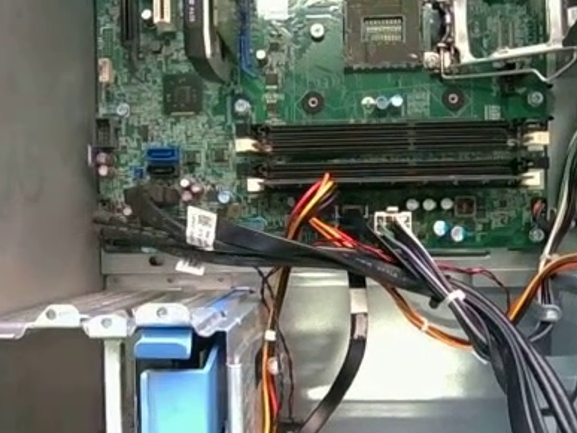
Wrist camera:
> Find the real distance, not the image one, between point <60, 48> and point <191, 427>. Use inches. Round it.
8
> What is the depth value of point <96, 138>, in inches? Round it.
13
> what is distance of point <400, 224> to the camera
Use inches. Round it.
11
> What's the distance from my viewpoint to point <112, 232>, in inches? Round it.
11
